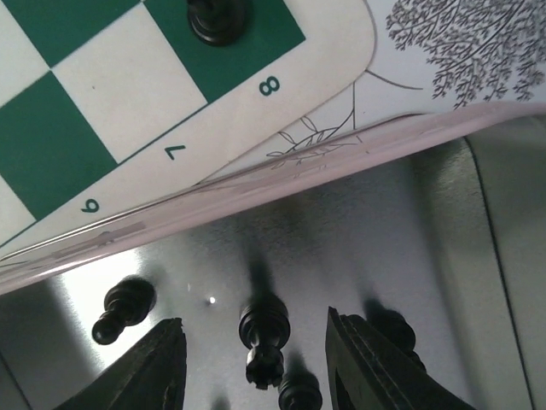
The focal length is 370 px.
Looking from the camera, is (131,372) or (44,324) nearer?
(131,372)

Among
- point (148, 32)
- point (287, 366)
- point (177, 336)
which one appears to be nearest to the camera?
point (177, 336)

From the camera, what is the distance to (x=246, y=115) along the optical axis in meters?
0.121

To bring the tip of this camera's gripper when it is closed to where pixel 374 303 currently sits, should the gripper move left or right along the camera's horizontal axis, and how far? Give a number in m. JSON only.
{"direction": "right", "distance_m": 0.039}

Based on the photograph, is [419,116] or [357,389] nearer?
[357,389]

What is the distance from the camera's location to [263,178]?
0.120 meters

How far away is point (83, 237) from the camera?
126 millimetres

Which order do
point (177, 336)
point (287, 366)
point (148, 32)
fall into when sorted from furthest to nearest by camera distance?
point (287, 366) > point (148, 32) > point (177, 336)

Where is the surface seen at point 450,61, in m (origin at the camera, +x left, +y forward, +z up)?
(-0.057, 0.120, 0.046)

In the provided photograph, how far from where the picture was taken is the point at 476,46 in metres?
0.119

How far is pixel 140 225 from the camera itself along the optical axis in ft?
0.399

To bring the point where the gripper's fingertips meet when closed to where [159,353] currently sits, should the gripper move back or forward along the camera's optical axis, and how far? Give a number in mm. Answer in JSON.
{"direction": "back", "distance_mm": 22}

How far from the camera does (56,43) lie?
0.115 meters

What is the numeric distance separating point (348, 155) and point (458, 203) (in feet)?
0.142

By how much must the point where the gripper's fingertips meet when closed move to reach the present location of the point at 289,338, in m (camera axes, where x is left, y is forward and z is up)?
(-0.008, 0.039, -0.014)

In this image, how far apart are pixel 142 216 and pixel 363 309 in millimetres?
85

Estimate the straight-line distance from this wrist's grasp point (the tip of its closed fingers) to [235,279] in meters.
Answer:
0.037

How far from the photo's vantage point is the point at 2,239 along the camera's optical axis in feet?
0.415

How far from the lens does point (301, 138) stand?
12.3 centimetres

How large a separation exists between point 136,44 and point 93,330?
0.090 metres

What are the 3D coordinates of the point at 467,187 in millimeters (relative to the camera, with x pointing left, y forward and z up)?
(-65, 126, 6)

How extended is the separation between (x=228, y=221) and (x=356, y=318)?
2.14 inches

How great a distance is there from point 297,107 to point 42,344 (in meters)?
0.126

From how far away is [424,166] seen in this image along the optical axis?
0.123 meters

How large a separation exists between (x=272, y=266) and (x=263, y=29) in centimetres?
7.8

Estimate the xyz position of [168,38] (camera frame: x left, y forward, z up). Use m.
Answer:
(0.033, 0.115, 0.053)
